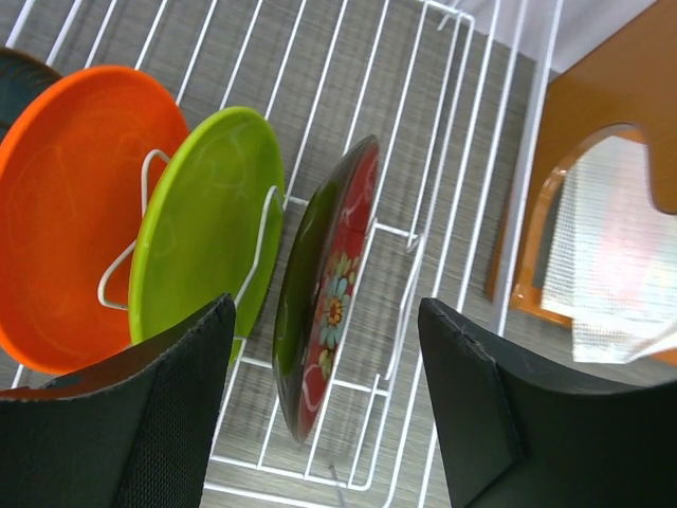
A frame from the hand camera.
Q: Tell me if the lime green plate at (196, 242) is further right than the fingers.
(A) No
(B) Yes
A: (A)
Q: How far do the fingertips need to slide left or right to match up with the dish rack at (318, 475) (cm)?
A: 1.1 centimetres left
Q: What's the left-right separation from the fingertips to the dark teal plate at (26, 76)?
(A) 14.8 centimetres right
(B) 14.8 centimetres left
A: (B)
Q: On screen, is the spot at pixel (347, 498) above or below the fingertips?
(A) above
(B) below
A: (B)
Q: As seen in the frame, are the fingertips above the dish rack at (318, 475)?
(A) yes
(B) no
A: (A)
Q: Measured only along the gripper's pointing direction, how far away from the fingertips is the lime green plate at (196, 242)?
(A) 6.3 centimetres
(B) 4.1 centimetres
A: (B)
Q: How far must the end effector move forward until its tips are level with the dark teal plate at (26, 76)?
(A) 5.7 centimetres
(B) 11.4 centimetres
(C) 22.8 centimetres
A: (B)
